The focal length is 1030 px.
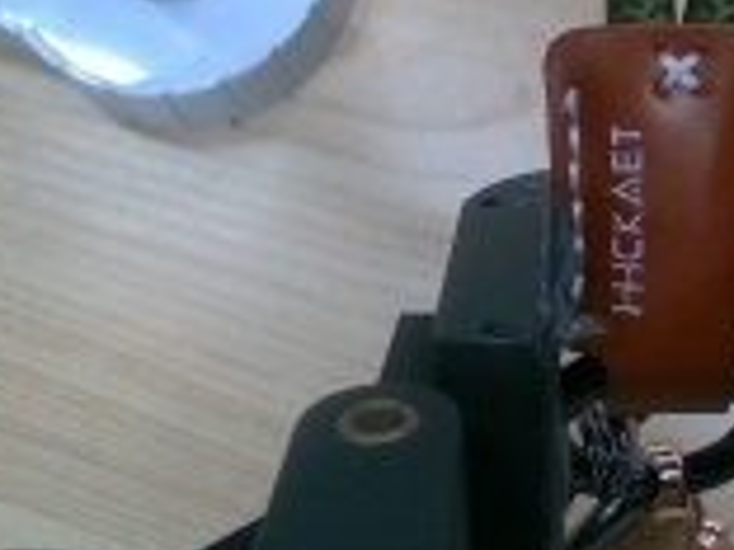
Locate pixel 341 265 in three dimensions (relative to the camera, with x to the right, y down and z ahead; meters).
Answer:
(-0.004, -0.002, 0.184)

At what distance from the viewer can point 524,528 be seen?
78mm

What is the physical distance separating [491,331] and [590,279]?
0.019 metres

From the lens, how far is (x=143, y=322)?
0.618ft

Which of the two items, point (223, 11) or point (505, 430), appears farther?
point (223, 11)

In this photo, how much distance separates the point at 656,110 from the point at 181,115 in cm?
11.9

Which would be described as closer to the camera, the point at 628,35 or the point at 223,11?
the point at 628,35

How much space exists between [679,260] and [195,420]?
11.3cm

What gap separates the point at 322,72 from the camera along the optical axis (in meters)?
0.191

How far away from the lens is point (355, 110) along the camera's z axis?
0.618 feet

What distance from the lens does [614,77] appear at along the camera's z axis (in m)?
0.085

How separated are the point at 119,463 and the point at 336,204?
0.183ft

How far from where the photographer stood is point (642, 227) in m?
0.088

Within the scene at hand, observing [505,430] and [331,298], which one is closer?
[505,430]

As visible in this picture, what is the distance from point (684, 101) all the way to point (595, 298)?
2.0 centimetres

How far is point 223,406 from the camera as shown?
0.183 meters

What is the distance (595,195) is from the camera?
3.49 inches

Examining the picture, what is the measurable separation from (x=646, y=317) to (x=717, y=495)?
8.7cm

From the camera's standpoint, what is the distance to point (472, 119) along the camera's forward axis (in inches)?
7.24

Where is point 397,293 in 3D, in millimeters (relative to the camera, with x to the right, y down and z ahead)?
(6, 3, 181)

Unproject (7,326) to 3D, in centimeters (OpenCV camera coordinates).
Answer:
(-6.0, 0.8, 19.3)
